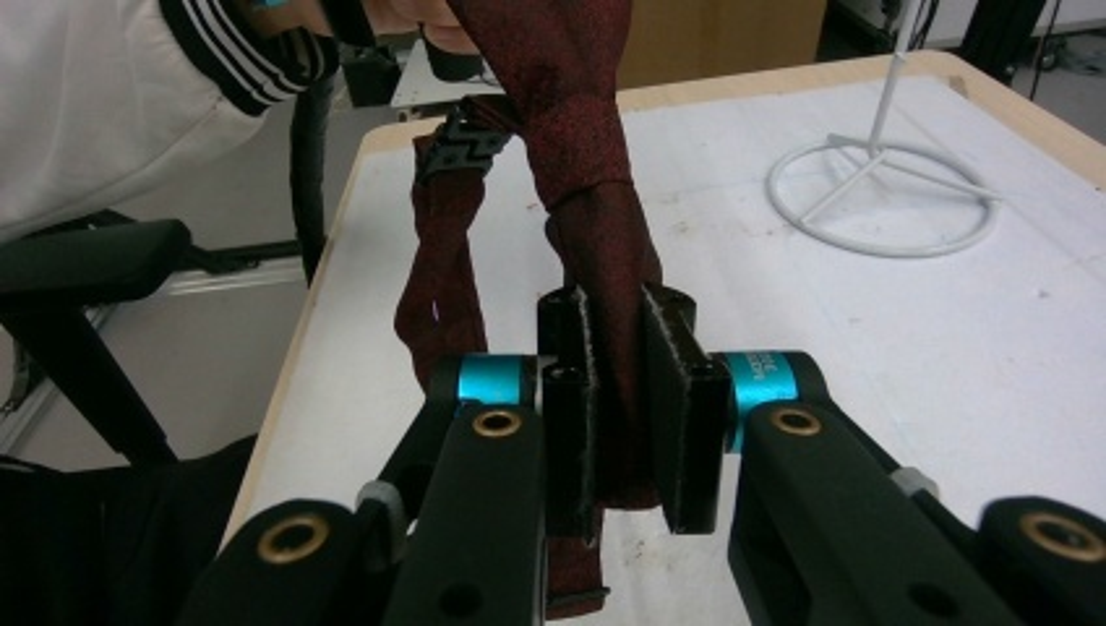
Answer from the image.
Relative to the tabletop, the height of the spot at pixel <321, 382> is 0.0 centimeters.
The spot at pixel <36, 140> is 12.5 centimeters above the tabletop.
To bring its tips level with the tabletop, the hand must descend 14.8 centimeters.
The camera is 23.1 centimeters above the tabletop.
